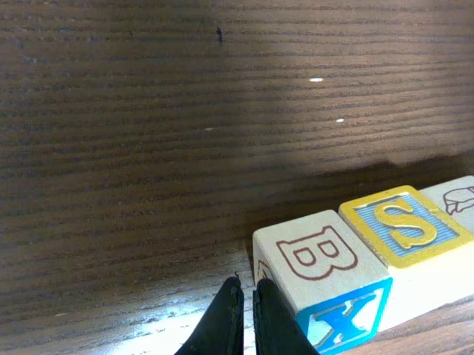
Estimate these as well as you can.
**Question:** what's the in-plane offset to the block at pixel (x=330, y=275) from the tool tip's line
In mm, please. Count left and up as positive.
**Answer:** (-23, +11)

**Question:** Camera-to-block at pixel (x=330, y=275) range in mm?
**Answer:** 87

